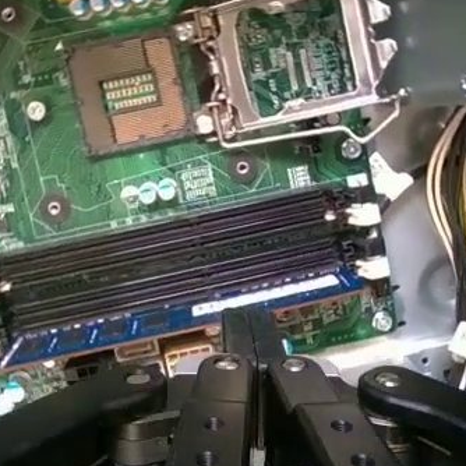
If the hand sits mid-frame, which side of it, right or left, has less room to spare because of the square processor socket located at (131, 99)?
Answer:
left
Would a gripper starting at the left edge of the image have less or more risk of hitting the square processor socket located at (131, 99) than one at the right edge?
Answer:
more
